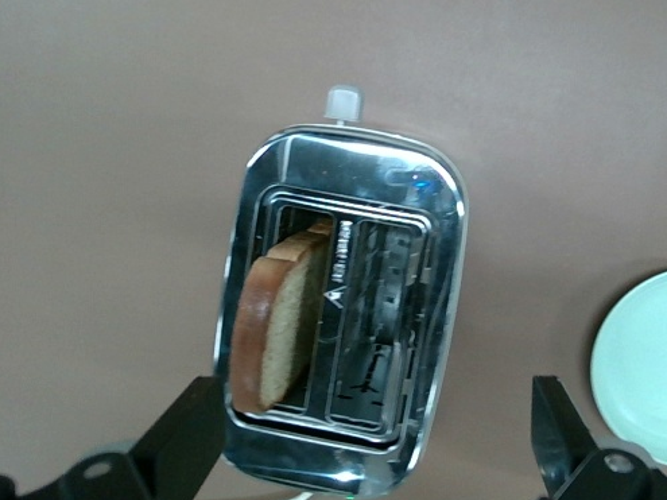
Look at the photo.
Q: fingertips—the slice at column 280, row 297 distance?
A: Approximately 16.0 centimeters.
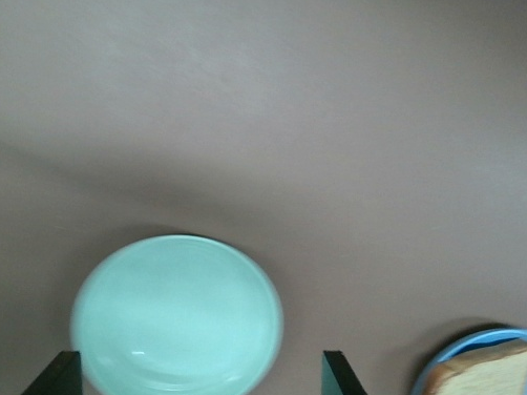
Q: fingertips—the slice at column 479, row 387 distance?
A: Approximately 40.3 centimeters.
